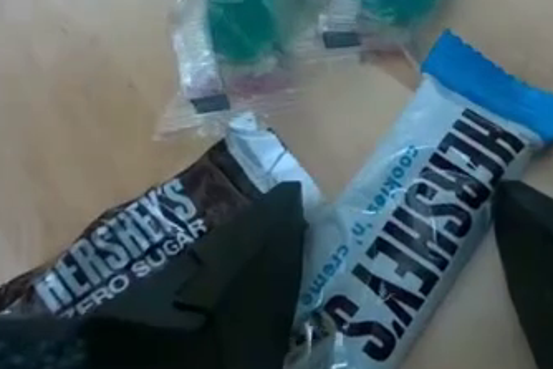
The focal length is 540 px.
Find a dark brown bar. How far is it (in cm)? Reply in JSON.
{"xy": [118, 249], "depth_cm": 10.5}
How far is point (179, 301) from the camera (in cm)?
6.0
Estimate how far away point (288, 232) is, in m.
0.088
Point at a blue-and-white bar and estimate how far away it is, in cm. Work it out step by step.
Position in the image: (431, 222)
Edges: (342, 194), (458, 274)
Size in pixels = sqrt((458 - 342)^2 + (274 - 194)^2) = 141 px
Actual size: about 2.6 cm
Depth = focal length * actual size / size in pixels = 540 * 2.6 / 141 = 10.0 cm
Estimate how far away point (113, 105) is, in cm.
13.2
